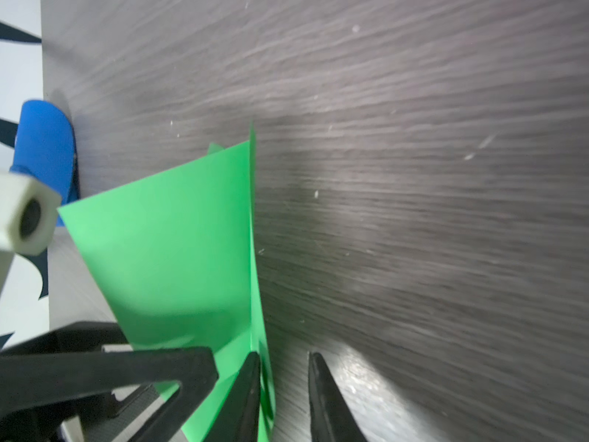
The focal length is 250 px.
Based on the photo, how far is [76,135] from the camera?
0.29 meters

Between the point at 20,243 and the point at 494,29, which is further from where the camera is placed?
the point at 20,243

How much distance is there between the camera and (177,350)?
100mm

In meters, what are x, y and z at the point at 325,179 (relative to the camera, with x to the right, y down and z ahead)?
(0.013, -0.017, 0.109)

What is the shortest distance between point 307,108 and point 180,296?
99 millimetres

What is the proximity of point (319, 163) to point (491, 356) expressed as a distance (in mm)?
87

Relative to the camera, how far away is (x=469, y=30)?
80 millimetres

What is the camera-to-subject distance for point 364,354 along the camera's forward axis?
0.10m

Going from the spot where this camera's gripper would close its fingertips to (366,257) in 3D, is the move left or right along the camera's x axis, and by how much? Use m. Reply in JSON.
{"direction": "right", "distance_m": 0.033}

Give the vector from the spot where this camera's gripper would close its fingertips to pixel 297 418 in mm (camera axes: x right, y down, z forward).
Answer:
(6, 40, 27)

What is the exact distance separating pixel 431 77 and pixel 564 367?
88 mm

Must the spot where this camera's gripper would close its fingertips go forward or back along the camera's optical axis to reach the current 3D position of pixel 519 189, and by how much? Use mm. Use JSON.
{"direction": "back", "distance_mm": 20}

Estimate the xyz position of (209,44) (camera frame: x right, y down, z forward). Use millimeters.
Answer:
(-52, -100, 149)

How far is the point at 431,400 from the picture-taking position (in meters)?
0.09

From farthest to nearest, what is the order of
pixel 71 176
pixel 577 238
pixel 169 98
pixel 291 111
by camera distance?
1. pixel 71 176
2. pixel 169 98
3. pixel 291 111
4. pixel 577 238

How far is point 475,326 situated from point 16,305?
678 mm

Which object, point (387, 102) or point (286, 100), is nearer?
point (387, 102)

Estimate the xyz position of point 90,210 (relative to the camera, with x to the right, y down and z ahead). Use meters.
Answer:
(-0.080, -0.004, 0.095)

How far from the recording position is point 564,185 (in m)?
0.07

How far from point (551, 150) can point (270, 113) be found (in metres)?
0.10

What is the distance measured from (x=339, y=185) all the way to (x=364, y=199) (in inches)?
0.47

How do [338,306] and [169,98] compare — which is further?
[169,98]

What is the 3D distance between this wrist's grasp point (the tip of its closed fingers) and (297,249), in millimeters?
46

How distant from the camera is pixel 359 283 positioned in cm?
10.1

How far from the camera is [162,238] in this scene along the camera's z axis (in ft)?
0.34

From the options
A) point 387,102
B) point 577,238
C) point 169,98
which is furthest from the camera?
point 169,98

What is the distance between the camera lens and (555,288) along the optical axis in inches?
2.78
